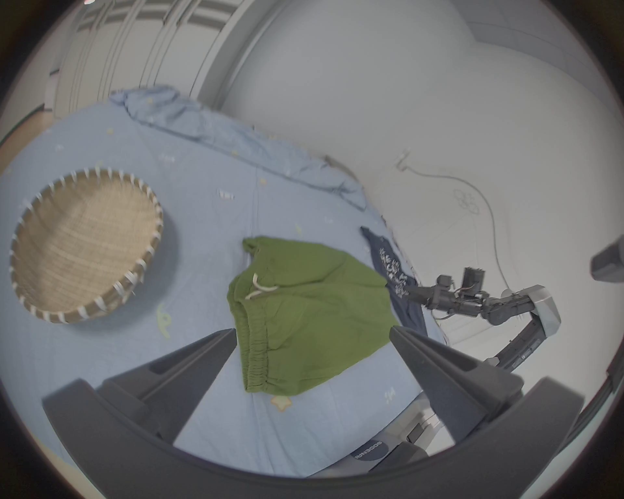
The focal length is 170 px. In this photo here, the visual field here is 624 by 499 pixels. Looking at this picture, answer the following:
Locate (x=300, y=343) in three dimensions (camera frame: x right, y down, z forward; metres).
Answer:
(-0.022, 0.162, 0.267)

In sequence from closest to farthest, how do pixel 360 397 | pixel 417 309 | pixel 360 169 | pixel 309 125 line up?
pixel 360 397, pixel 417 309, pixel 309 125, pixel 360 169

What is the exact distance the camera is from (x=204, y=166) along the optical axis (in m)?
0.43

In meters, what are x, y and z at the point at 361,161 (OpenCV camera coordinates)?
(0.556, -1.011, 1.753)

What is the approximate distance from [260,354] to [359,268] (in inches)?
14.97

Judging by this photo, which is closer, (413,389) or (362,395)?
(362,395)

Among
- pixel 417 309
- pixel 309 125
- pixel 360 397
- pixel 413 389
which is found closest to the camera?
pixel 360 397

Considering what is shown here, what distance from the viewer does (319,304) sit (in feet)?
1.06

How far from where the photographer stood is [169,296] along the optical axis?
0.21 meters

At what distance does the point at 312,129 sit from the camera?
1407 mm

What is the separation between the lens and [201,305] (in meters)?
0.23

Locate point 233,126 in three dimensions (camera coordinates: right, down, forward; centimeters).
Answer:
(-35.0, -54.6, 59.8)

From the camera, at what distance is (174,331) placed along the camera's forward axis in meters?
0.19

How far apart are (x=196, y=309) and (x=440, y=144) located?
1.61 meters

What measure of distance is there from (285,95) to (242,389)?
5.891 feet

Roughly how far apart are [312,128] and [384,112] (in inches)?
29.89

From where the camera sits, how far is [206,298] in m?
0.25

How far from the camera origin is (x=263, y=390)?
0.20 metres

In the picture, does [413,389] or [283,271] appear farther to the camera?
[413,389]

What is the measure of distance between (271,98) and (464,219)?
1711 mm

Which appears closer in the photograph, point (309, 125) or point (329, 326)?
point (329, 326)

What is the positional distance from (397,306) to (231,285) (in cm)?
57.6

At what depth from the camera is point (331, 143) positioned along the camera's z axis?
60.94 inches
